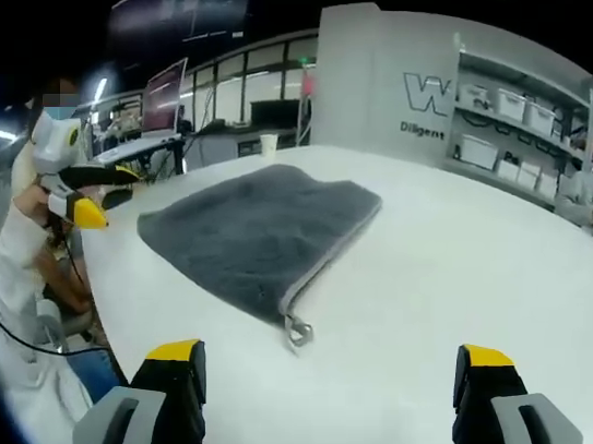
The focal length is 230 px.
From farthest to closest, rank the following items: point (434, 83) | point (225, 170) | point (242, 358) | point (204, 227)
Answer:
point (434, 83) > point (225, 170) > point (204, 227) > point (242, 358)

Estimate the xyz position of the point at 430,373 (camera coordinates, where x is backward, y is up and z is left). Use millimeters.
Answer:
(-131, -120, -104)

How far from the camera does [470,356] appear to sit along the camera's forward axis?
0.068 metres

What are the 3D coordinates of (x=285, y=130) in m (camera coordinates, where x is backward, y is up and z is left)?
(-2.623, 1.099, 0.151)

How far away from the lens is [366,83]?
2298mm

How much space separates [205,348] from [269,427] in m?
0.085

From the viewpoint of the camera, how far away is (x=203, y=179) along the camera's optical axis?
617 millimetres

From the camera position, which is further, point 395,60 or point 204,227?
point 395,60

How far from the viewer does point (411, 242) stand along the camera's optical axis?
0.319 m

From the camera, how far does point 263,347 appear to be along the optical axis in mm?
167

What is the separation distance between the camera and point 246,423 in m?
0.106

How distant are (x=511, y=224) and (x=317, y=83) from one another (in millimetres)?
2806

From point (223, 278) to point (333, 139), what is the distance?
2.801 metres

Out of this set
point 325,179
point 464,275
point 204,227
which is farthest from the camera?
point 325,179

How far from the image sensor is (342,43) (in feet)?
7.210

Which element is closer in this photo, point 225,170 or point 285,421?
point 285,421

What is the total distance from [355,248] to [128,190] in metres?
0.595

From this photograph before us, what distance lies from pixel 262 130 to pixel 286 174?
2033 mm

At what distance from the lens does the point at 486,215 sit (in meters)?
0.441

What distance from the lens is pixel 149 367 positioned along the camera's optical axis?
0.221 ft

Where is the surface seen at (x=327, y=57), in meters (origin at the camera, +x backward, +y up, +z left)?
(-2.360, 2.093, -0.307)

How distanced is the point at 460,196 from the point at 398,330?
569 millimetres

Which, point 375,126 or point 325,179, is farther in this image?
point 375,126
